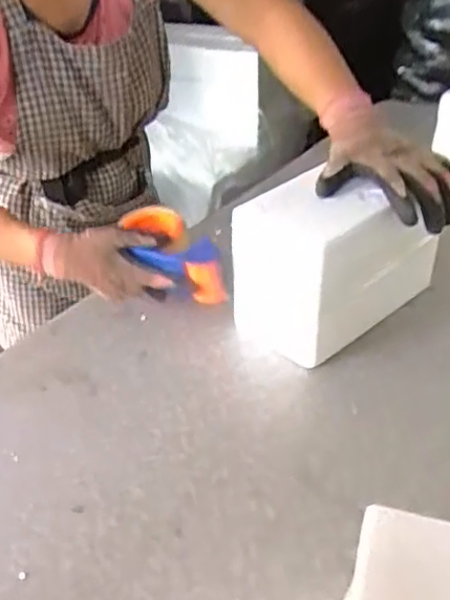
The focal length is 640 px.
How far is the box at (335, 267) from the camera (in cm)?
72.3
